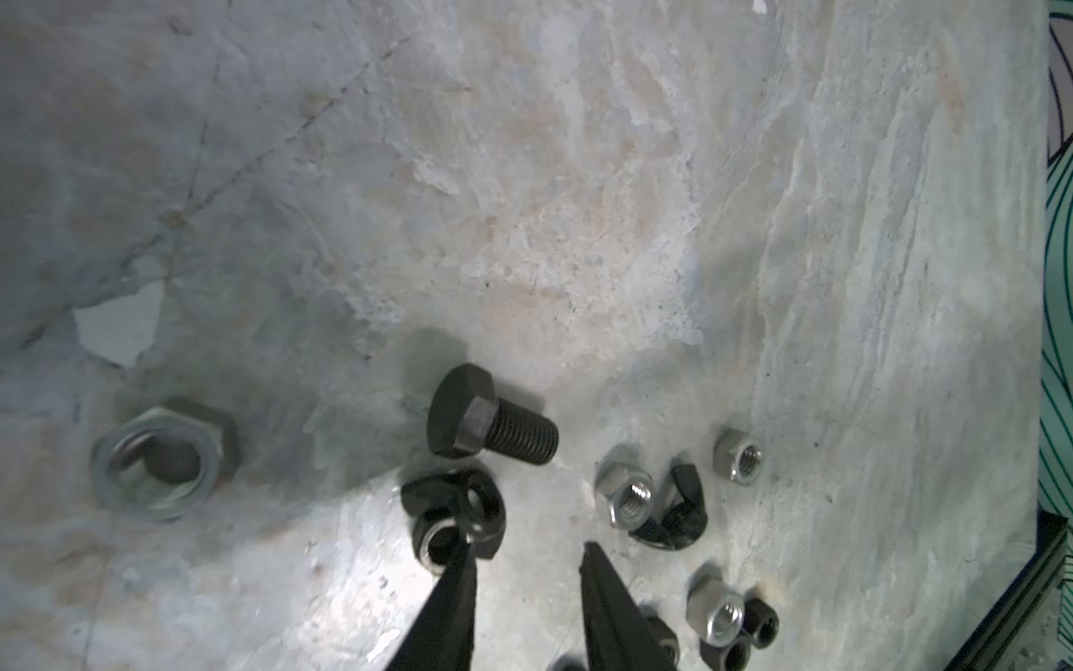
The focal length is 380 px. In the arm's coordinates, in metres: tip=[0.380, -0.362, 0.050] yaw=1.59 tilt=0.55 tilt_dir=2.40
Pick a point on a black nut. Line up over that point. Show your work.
Black nut: at (459, 518)
Going straight down, the gripper lands at: (491, 508)
Gap right in the image ≈ -0.011 m
Gap up in the image ≈ 0.000 m
Image right, in the arm's axes = (cos(yaw), sin(yaw)) = (cos(1.59), sin(1.59)) = (-0.019, 1.000)
Image up, in the arm's axes = (-sin(yaw), cos(yaw)) = (-1.000, -0.019)
Move = gap right * image right + gap up * image up = -0.011 * (-0.019, 1.000) + 0.000 * (-1.000, -0.019) = (0.000, -0.011) m
Target = tip + move = (0.380, -0.362) + (0.000, -0.011) = (0.380, -0.373) m
Distance to move = sqrt(0.000^2 + (-0.011)^2) = 0.011 m
Lined up before moving (within 0.02 m)? 0.011 < 0.02, so yes
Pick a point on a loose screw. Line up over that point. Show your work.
Loose screw: at (493, 429)
Going straight down, the gripper lands at: (491, 508)
Gap right in the image ≈ -0.002 m
Gap up in the image ≈ 0.025 m
Image right, in the arm's axes = (cos(yaw), sin(yaw)) = (cos(1.59), sin(1.59)) = (-0.019, 1.000)
Image up, in the arm's axes = (-sin(yaw), cos(yaw)) = (-1.000, -0.019)
Move = gap right * image right + gap up * image up = -0.002 * (-0.019, 1.000) + 0.025 * (-1.000, -0.019) = (-0.025, -0.002) m
Target = tip + move = (0.380, -0.362) + (-0.025, -0.002) = (0.355, -0.364) m
Distance to move = sqrt((-0.025)^2 + (-0.002)^2) = 0.025 m
Lined up before moving (within 0.02 m)? 0.025 >= 0.02, so no
